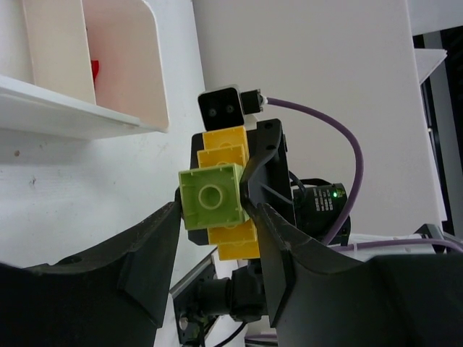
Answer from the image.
Operator: Tell me, which is farther from the gripper's fingertips: the yellow lego at <243, 233> or the yellow brick at <228, 136>?
Robot: yellow brick
Operator: Where the green brick at <210, 189> currently is, that's where the yellow brick at <228, 136> should go; what's the move in the camera's left/right, up/down and forward/back directions? Use mm. A rough figure will do. Use signs: + is right and down and forward.
Robot: -10, 36, -50
